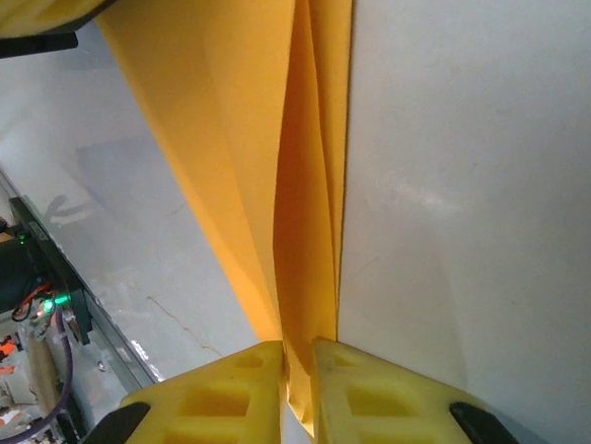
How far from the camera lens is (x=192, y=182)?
0.112 meters

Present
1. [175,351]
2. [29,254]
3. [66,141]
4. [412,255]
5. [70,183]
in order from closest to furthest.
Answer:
[412,255]
[175,351]
[66,141]
[70,183]
[29,254]

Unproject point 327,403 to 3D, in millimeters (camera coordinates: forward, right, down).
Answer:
(65, 5, 30)

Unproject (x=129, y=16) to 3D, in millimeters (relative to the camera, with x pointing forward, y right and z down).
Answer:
(107, -45, -56)

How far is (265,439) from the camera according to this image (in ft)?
0.189

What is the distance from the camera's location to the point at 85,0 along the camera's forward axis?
0.267 feet

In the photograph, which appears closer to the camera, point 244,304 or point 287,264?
point 287,264

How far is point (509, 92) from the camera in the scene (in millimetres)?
47

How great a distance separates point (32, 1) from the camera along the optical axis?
0.070 m

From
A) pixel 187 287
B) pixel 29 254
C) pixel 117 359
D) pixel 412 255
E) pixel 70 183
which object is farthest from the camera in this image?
pixel 29 254

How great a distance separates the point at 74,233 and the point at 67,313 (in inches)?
4.14

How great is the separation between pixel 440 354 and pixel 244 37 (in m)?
0.067

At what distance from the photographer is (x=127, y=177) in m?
0.155

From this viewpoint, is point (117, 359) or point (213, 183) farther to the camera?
point (117, 359)

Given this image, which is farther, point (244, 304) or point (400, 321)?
point (244, 304)

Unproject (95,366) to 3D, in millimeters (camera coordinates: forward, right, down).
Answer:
(359, -181, 131)

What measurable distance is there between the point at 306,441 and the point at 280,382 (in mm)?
44

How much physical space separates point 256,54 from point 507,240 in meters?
0.053

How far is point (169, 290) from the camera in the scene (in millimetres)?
159

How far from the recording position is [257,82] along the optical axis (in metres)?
0.076

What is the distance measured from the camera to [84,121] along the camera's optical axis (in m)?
0.173

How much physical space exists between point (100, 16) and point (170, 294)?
10.0cm

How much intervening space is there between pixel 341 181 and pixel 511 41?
33mm
